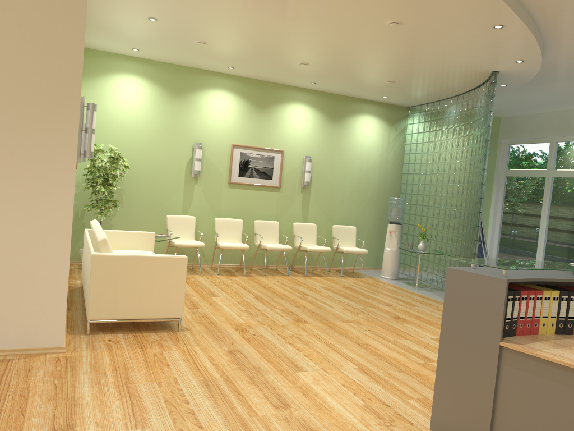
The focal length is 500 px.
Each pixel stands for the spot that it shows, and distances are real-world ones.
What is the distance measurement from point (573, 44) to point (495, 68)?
99 centimetres

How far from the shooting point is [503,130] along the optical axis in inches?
434

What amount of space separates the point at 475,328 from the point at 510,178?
351 inches

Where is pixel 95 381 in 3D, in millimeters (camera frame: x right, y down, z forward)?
(-1355, 1177, 3520)

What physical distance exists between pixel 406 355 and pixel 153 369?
2.37 metres

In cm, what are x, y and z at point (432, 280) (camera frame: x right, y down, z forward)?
(262, 117, 894)

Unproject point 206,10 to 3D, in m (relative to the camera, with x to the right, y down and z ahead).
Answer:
(-0.88, -2.25, 5.47)

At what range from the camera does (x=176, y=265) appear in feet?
15.6

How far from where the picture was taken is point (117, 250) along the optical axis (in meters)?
6.25

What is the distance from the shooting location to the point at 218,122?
28.1ft

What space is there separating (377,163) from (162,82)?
4.39 metres

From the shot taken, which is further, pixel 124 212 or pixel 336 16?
pixel 124 212

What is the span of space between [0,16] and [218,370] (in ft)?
10.3

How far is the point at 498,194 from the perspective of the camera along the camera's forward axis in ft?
36.6

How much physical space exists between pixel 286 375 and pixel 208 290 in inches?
120

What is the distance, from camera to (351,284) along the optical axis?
8.28 meters

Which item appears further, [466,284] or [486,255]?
[486,255]

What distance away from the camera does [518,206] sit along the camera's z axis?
35.1 feet

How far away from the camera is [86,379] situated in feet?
11.7

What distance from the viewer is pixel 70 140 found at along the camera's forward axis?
12.8 ft

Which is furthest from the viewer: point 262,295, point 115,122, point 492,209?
point 492,209

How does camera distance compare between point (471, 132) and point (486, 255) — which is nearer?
point (471, 132)

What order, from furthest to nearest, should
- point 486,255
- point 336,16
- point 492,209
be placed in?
point 492,209 > point 486,255 > point 336,16
